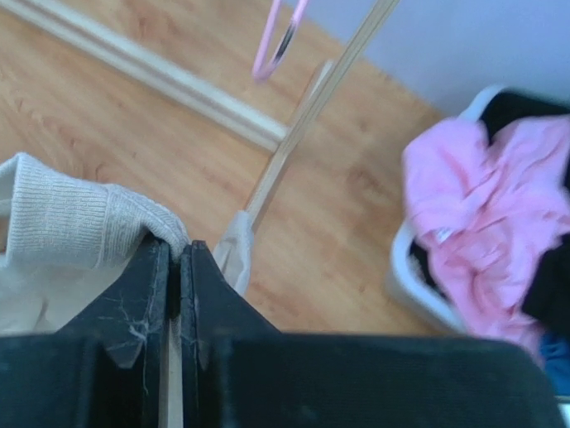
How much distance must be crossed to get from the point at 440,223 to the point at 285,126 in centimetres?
18.4

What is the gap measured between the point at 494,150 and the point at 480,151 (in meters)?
0.04

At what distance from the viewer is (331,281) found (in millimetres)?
567

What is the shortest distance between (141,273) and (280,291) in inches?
17.40

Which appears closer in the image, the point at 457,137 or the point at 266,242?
the point at 457,137

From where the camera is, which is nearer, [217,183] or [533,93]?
[217,183]

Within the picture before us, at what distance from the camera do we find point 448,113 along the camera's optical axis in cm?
69.5

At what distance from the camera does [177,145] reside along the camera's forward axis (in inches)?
22.22

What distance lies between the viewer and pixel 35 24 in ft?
1.80

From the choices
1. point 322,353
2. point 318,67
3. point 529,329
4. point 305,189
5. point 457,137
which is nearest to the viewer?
point 322,353

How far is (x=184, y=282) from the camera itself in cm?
10.7

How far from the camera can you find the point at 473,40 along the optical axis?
1.981 feet

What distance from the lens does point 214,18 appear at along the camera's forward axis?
64.2cm

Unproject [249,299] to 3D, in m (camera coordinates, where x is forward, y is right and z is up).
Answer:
(0.531, -0.037, -0.083)

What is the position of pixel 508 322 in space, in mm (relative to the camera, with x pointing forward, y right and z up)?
(468, 173, -85)

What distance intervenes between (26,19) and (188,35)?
0.19 m

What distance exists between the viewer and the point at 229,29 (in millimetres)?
644

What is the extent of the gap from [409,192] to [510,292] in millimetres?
109

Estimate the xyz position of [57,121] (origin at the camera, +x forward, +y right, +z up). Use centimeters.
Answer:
(52.7, -23.9, 9.8)

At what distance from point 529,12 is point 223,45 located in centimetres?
31.3

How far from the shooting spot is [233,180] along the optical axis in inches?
22.52

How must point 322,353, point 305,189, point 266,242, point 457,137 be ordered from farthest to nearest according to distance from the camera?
point 305,189 > point 266,242 > point 457,137 > point 322,353

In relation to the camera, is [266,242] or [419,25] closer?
[266,242]
